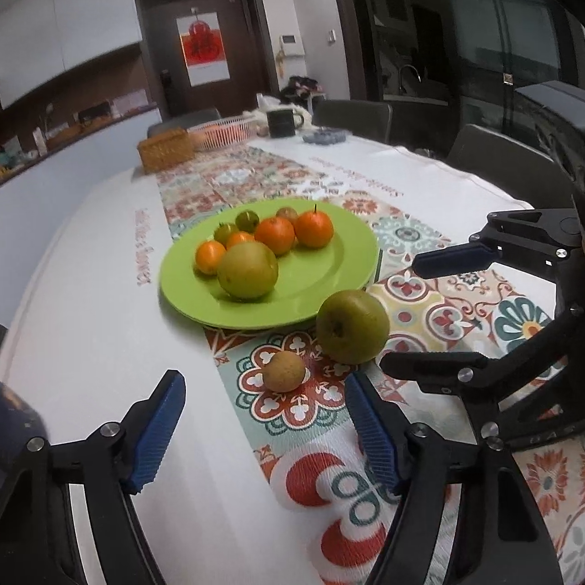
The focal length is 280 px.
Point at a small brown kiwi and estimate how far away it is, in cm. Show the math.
Location: (284, 371)
Opposite edges: (262, 375), (305, 368)
Size in the image = √((305 − 262)² + (375 − 368)²) = 44 px
True size ≈ 2.7 cm
Depth = focal length × true size ÷ size in the image = 280 × 2.7 ÷ 44 = 17.2 cm
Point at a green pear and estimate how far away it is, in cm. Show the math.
Location: (247, 271)
Opposite edges: (220, 284), (275, 257)
Size in the image = √((275 − 220)² + (284 − 257)²) = 61 px
True size ≈ 5.0 cm
Depth = focal length × true size ÷ size in the image = 280 × 5.0 ÷ 61 = 23.0 cm
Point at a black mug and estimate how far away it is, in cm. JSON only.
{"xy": [282, 121], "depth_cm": 74.4}
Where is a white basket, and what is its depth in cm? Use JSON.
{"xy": [222, 131], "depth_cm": 74.3}
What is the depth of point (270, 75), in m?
1.699
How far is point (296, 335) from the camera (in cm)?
21.4
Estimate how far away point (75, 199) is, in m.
1.470
